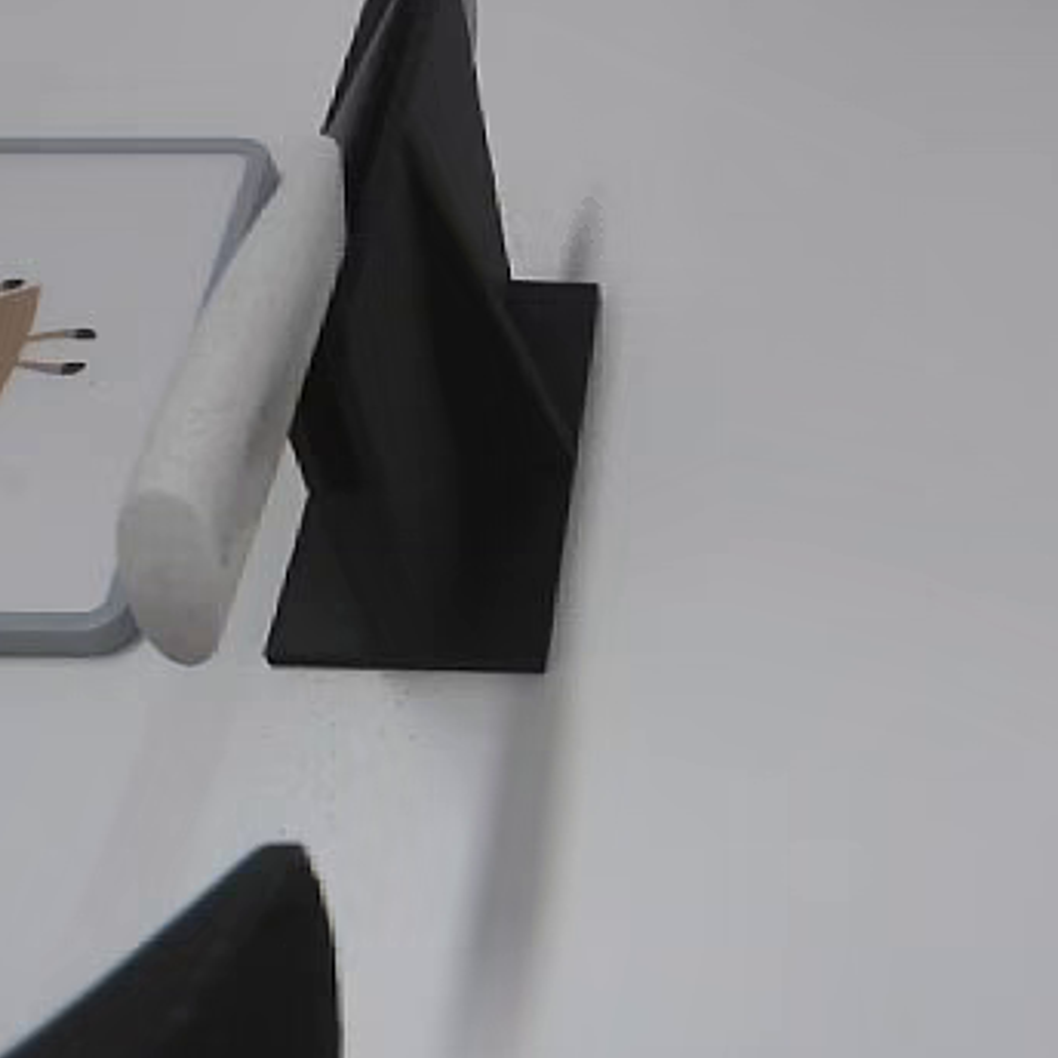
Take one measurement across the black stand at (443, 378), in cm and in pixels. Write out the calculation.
Real size ≈ 17.1 cm
Edges: (411, 669), (476, 91)
Apparent size = √((476 - 411)² + (669 - 91)²) = 582 px
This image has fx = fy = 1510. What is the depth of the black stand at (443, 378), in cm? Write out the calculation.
Depth = focal length × real size / apparent size = 1510 × 17.1 / 582 = 44.4 cm
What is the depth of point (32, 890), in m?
0.386
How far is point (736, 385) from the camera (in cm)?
48.5
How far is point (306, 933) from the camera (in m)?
0.110
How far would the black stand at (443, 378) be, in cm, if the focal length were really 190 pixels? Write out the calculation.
Depth = focal length × real size / apparent size = 190 × 17.1 / 582 = 5.6 cm
